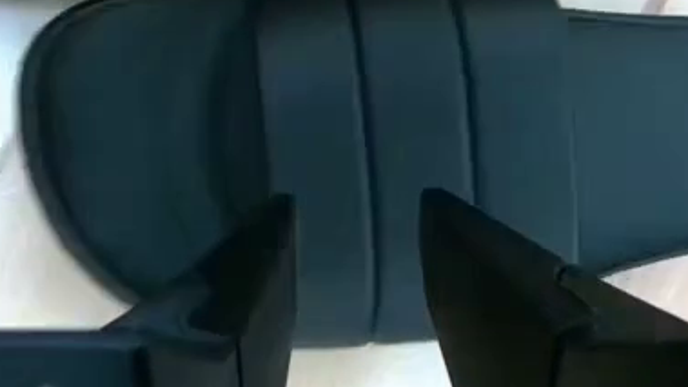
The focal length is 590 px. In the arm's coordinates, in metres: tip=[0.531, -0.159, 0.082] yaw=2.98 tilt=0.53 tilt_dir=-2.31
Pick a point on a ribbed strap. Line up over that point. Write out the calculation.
Ribbed strap: at (362, 148)
Spot straight below the gripper: (314, 208)
Offset right in the picture ≈ 0.010 m
Offset up in the picture ≈ 0.014 m
Picture right, in the arm's axes = (cos(yaw), sin(yaw)) = (cos(2.98), sin(2.98)) = (-0.987, 0.161)
Picture up, in the arm's axes = (-sin(yaw), cos(yaw)) = (-0.161, -0.987)
Move = offset right × picture right + offset up × picture up = 0.010 × (-0.987, 0.161) + 0.014 × (-0.161, -0.987) = (-0.012, -0.012) m
Goal = tip + move = (0.531, -0.159) + (-0.012, -0.012) = (0.519, -0.171) m
Distance to move = √((-0.012)² + (-0.012)²) = 0.017 m
Lined up before moving (within 0.02 m)? 0.017 < 0.02, so yes
